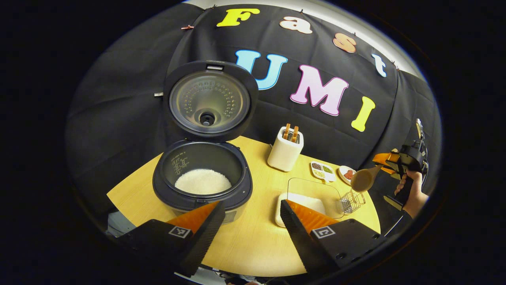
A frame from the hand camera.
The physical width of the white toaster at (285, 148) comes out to 124 millimeters.
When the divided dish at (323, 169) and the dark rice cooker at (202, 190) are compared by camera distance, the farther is the divided dish.
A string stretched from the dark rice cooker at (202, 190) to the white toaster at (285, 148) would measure 368 millimeters.
